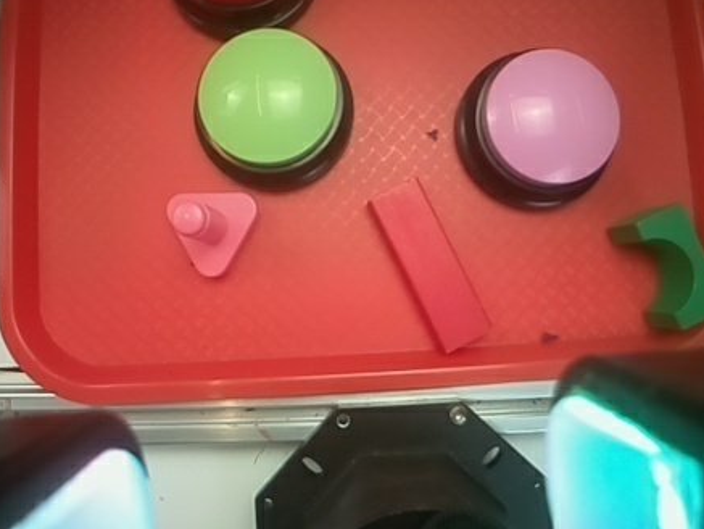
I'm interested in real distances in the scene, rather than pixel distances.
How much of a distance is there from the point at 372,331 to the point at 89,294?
160 millimetres

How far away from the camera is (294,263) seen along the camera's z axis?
0.30 metres

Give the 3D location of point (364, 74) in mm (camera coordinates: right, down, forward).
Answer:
(7, -110, 305)

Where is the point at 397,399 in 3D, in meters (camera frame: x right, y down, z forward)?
(0.024, 0.071, 0.282)

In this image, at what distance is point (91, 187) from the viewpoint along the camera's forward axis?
29.9cm

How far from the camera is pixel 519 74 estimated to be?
0.27 m

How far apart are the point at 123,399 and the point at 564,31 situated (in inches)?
12.84

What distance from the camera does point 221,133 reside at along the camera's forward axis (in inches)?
10.75

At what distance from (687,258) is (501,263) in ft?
0.32

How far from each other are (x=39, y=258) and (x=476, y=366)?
0.818 ft

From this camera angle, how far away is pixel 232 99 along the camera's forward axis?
10.74 inches

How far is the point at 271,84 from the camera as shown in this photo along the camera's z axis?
0.27 meters

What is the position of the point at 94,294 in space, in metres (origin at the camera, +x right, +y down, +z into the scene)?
(-0.144, 0.017, 0.295)

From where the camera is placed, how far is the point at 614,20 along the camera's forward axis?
0.31 meters

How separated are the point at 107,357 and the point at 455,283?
0.643 ft

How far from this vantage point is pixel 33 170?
29.7cm

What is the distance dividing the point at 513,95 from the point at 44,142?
0.26m

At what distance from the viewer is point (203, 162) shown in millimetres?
301
